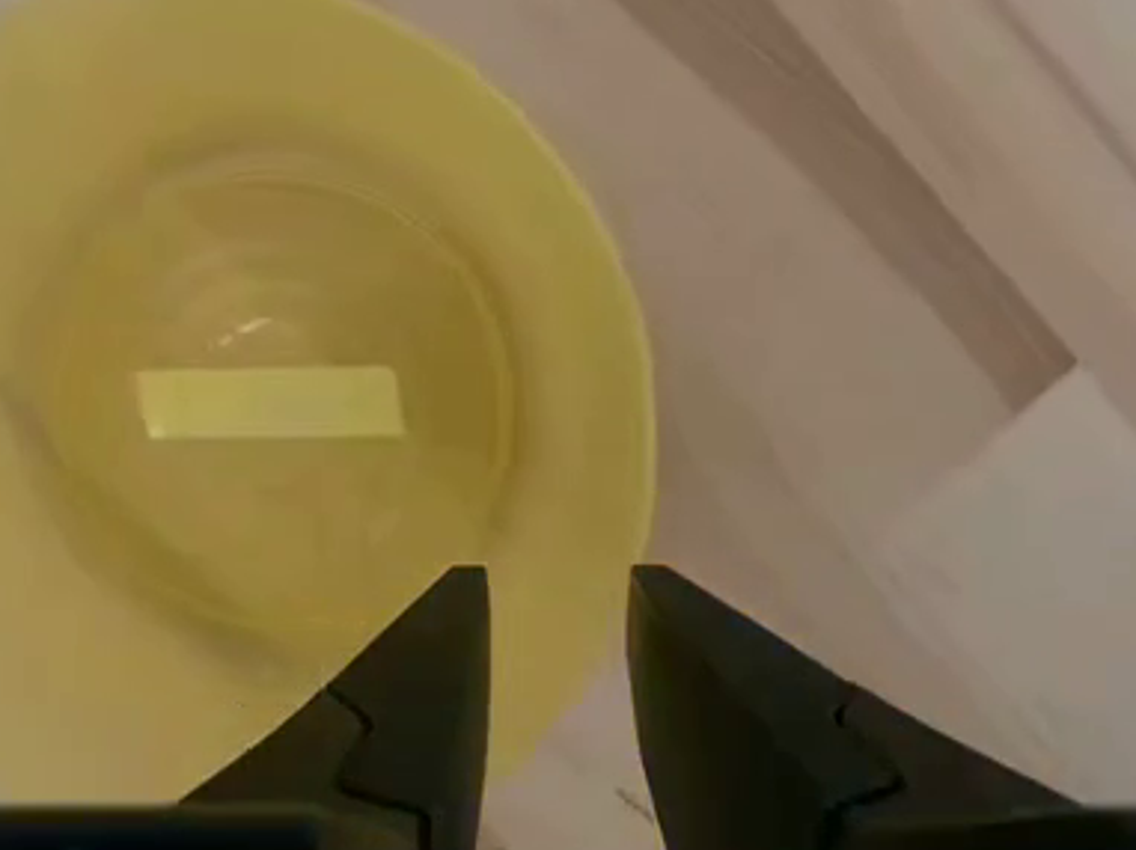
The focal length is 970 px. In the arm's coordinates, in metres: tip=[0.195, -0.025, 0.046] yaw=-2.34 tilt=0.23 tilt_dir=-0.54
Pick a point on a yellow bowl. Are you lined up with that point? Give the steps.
Yellow bowl: pixel (206, 343)
Where the gripper would land: (559, 493)
Error right in the picture ≈ -0.062 m
Error up in the picture ≈ 0.026 m
Picture right, in the arm's axes = (cos(yaw), sin(yaw)) = (cos(-2.34), sin(-2.34)) = (-0.696, -0.718)
Picture up, in the arm's axes = (-sin(yaw), cos(yaw)) = (0.718, -0.696)
Move = error right × picture right + error up × picture up = -0.062 × (-0.696, -0.718) + 0.026 × (0.718, -0.696) = (0.062, 0.026) m
New position = tip + move = (0.195, -0.025) + (0.062, 0.026) = (0.257, 0.001) m
Distance to move = √(0.062² + 0.026²) = 0.067 m
Lined up (within 0.02 m)? 0.067 ≥ 0.02, so no
